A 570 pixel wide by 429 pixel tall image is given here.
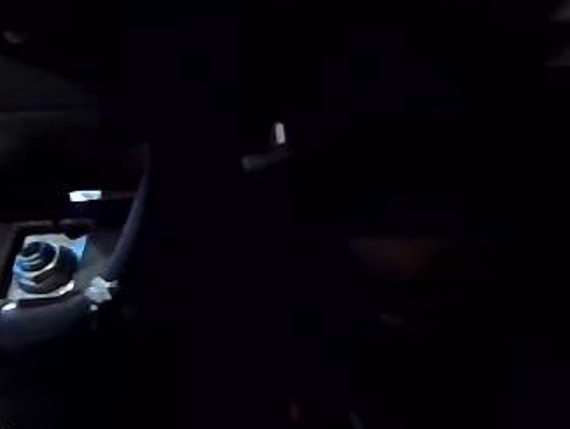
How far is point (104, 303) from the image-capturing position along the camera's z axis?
55 mm

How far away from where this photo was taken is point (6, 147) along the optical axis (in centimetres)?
6.8

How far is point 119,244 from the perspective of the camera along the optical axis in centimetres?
5.7

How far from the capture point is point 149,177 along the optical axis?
6.1cm

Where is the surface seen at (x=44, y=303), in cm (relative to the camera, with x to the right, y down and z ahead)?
(-2.6, 1.0, 5.8)

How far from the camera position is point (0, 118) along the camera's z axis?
0.229 feet

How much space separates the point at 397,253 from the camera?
0.070 m

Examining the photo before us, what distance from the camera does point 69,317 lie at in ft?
0.184

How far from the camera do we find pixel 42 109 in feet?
0.226

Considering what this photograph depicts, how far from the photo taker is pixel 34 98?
69mm
